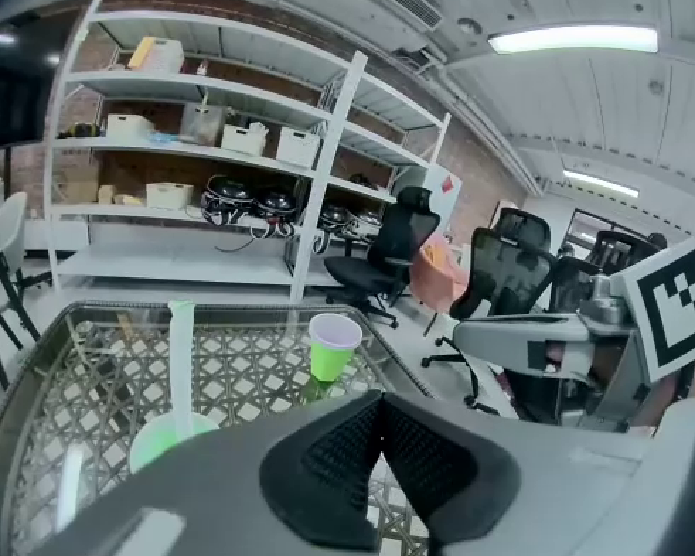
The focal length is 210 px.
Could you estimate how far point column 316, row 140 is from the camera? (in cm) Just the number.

130.4

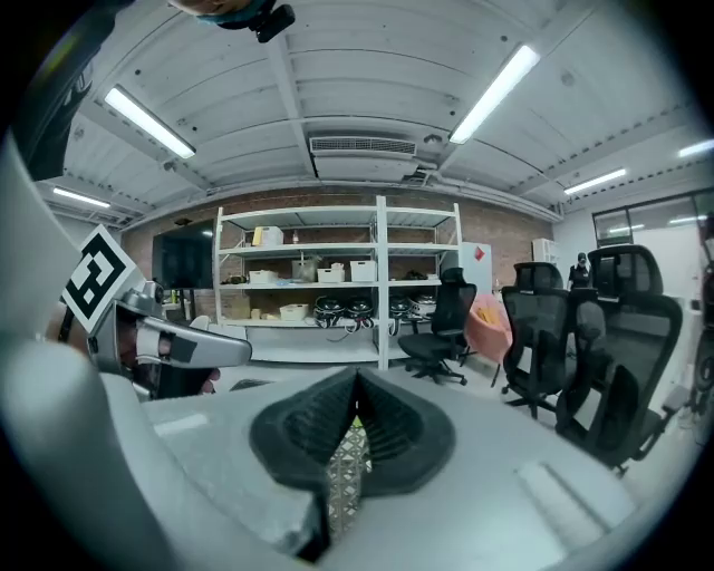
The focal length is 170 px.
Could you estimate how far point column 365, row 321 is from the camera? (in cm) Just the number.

176.2

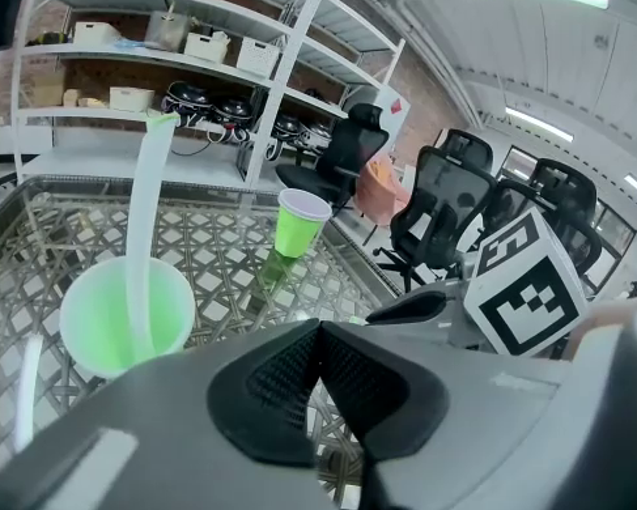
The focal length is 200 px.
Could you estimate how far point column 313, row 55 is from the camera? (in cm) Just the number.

126.3

